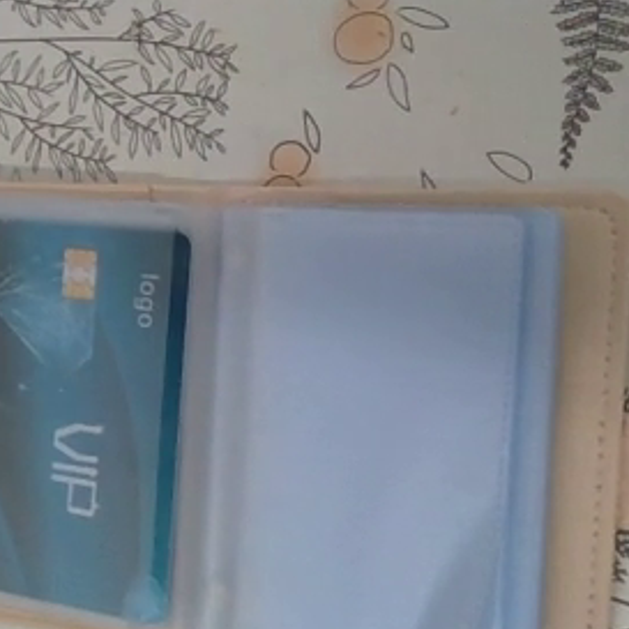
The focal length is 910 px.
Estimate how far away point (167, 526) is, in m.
0.20
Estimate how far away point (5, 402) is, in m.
0.21
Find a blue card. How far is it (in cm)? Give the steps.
Pixel: (79, 302)
Edges: (61, 605), (84, 225)
Apparent span = √((84 − 61)² + (605 − 225)²) = 381 px
Actual span ≈ 8.7 cm
Depth = focal length × actual span ÷ apparent span = 910 × 8.7 ÷ 381 = 20.8 cm
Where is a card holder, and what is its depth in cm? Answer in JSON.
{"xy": [381, 498], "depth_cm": 18.7}
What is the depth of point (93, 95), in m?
0.21
